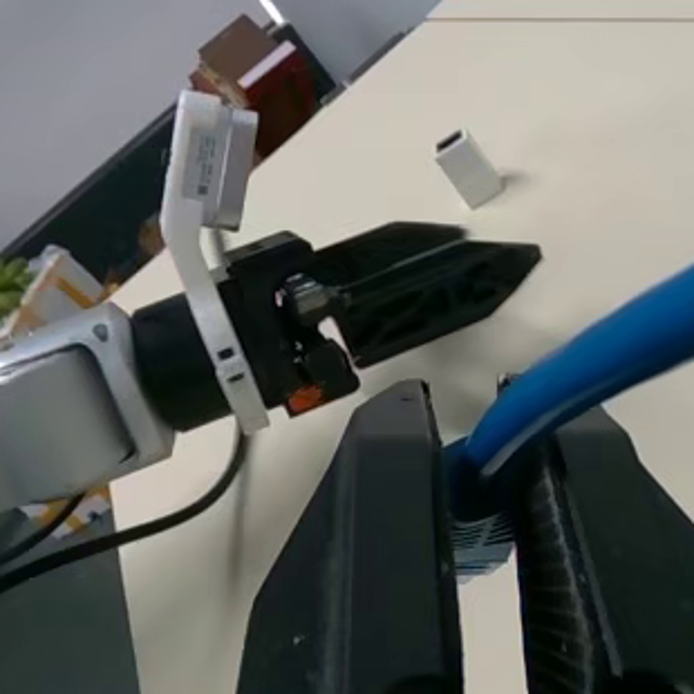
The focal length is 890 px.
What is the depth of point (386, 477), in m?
0.073
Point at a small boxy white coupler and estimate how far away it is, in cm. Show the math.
Pixel: (466, 164)
Edges: (444, 137), (491, 200)
Apparent size = sqrt((491 - 444)**2 + (200 - 137)**2) = 79 px
Physical size ~ 3.8 cm
Depth = focal length * physical size / apparent size = 890 * 3.8 / 79 = 42.8 cm
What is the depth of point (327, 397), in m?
0.313
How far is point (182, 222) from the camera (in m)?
0.279
